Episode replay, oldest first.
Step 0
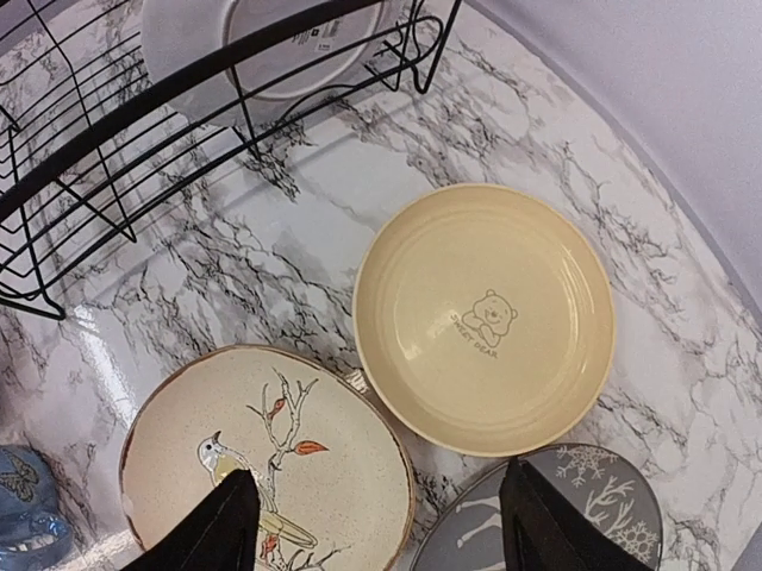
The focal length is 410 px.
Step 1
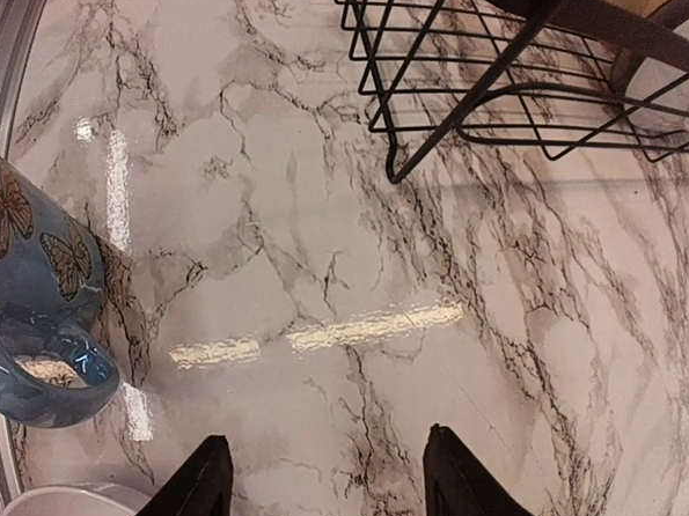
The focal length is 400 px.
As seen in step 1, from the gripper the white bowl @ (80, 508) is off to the left.
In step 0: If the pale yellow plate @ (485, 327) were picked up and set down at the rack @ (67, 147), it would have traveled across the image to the left.
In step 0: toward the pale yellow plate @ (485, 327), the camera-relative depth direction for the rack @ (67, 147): farther
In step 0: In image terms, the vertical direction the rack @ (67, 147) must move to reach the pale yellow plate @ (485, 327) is down.
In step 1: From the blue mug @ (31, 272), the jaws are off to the right as seen in the photo.
